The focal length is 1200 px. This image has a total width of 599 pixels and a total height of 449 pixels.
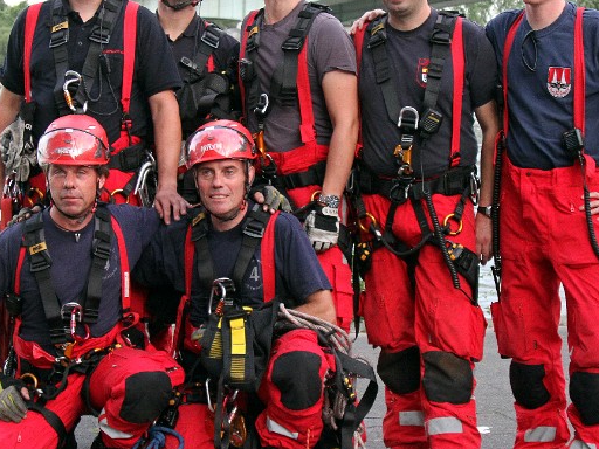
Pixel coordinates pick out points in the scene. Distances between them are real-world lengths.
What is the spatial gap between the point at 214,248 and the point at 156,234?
1.07 feet

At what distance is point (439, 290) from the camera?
5023 millimetres

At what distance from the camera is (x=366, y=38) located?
5248 millimetres

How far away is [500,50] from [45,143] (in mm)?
1972

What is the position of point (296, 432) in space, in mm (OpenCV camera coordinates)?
(-12, 816, 4739)

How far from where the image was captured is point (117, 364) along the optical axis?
4894 millimetres

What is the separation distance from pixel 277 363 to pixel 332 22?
59.2 inches

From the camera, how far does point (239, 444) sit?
4872 millimetres

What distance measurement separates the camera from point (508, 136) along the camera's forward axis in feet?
16.7

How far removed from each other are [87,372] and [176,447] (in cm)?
53

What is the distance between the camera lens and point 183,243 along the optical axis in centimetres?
506

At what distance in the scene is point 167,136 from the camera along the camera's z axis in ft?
17.4

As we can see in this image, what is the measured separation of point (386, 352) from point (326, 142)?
37.7 inches

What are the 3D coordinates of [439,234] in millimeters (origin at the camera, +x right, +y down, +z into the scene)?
(580, 41, 4989)

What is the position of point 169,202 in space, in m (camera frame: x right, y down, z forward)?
(-0.56, -0.09, 5.19)

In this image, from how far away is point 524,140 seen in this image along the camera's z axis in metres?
5.00

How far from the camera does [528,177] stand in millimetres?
4974

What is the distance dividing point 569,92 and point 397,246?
3.15ft
